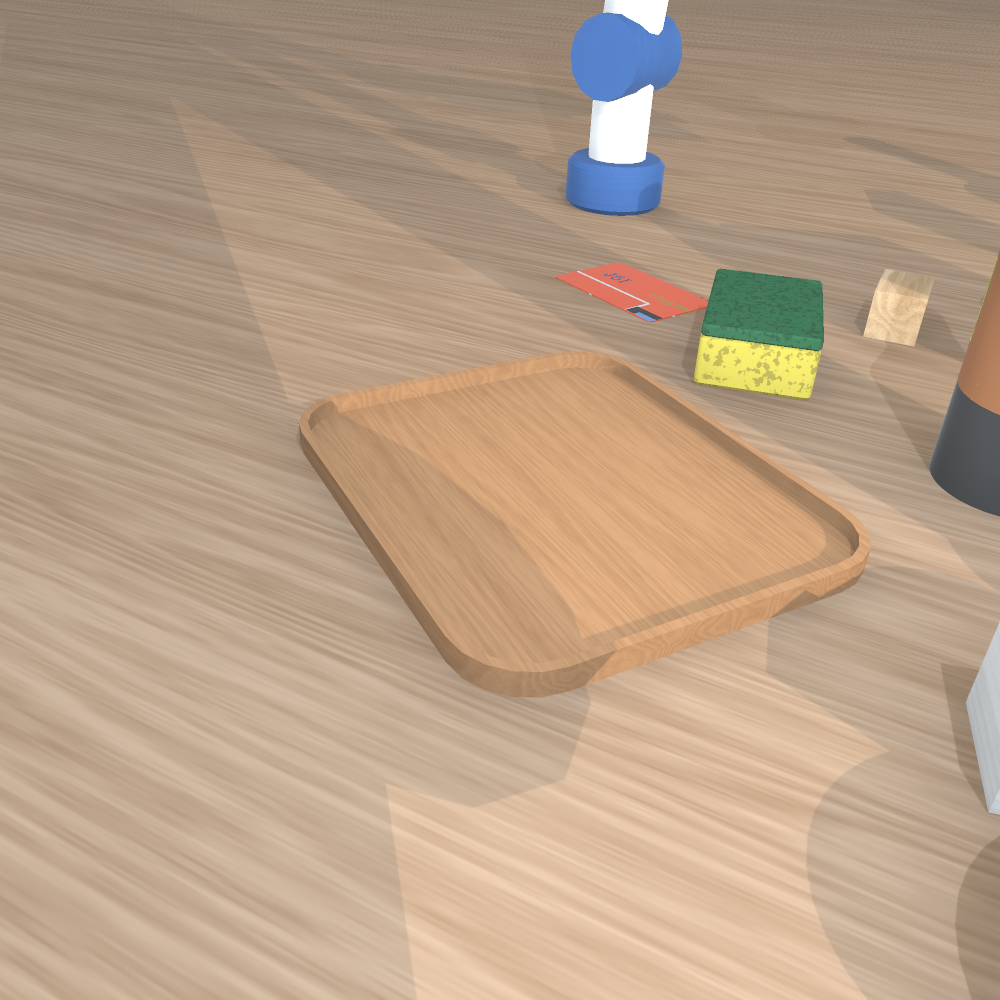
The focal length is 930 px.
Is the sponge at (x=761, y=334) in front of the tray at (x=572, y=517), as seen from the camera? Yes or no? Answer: no
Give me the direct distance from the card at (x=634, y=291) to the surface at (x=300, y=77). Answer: around 31.5 inches
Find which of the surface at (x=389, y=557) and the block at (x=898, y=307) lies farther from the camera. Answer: the block at (x=898, y=307)
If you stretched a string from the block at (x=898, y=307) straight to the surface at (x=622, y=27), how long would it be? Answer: around 11.2 inches
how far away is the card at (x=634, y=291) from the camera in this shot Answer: around 22.1 inches
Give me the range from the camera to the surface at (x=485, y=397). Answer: around 16.9 inches
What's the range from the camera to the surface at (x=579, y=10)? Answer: around 79.2 inches
